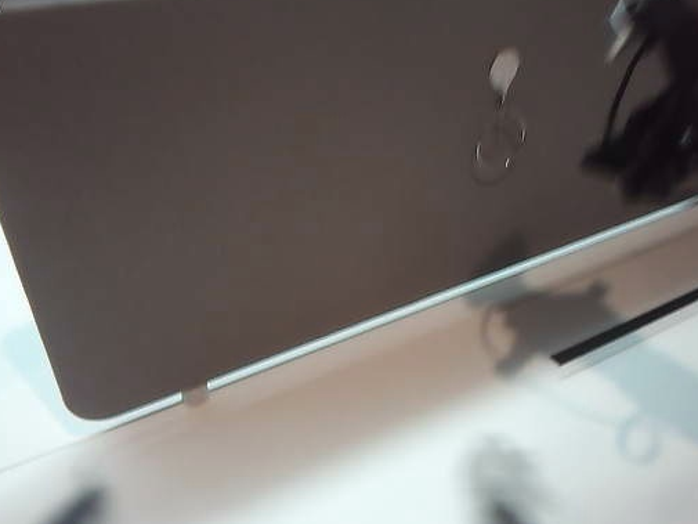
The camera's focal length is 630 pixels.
Guess how far the surface at (264, 371) is from the lens. No need to be exact. Tell me briefly.
=> About 24 in from the camera.
Where along the depth axis is the surface at (152, 205), counting from the camera? No need to be exact. Tell me briefly.
=> 17 in from the camera.
Assess if the surface at (306, 275) is at a larger distance from the camera than the surface at (568, 241).
=> no
Please tell me the depth of the surface at (346, 173) as seen from the camera. No need to be exact. Tell me briefly.
=> Looks like 20 in.
What's the as-the-crow-flies distance from the surface at (306, 275) to the surface at (152, 205)? No need to be exact. Tell me briefly.
=> 6 in
Guess how far the surface at (219, 246) is from the lens. No need to be exact. Tell me briefly.
=> The surface at (219, 246) sits about 19 in away.
